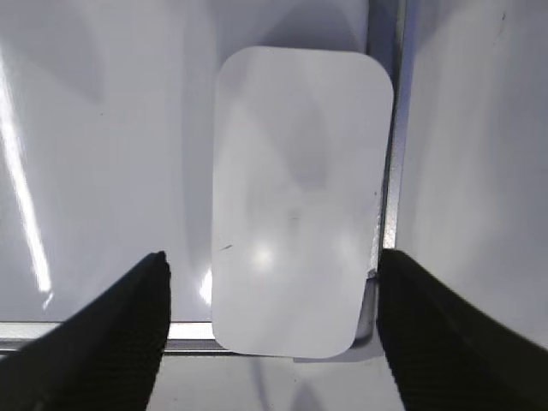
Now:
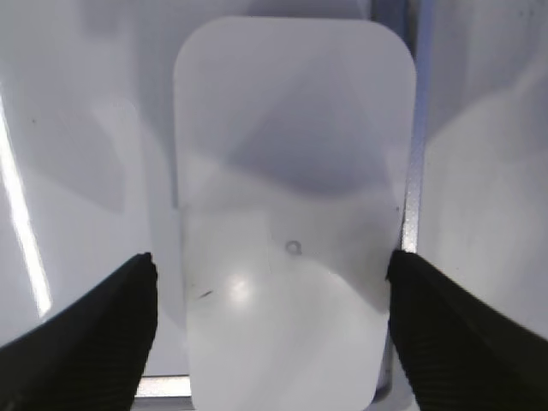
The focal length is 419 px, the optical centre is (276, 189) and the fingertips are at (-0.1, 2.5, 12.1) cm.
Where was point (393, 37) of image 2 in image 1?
[379, 69]
